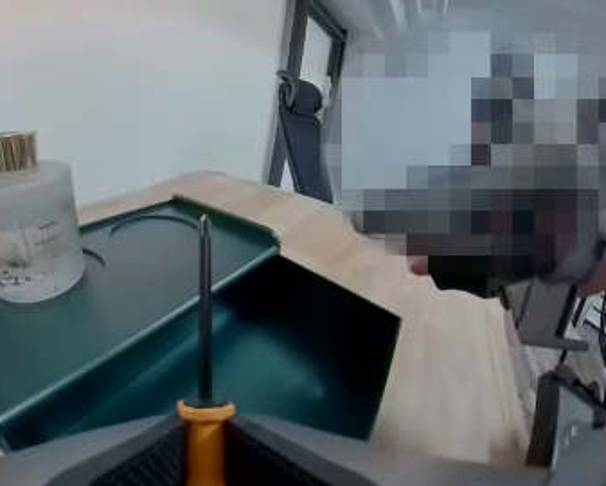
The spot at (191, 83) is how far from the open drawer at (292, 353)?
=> Straight-line distance, the open drawer at (292, 353) to the spot at (191, 83): 1.119 metres.
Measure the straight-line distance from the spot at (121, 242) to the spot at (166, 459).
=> Taking depth into account, the spot at (121, 242) and the spot at (166, 459) are 0.167 metres apart.
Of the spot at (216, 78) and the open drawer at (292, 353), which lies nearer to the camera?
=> From the camera's viewpoint, the closer of the spot at (216, 78) and the open drawer at (292, 353) is the open drawer at (292, 353).
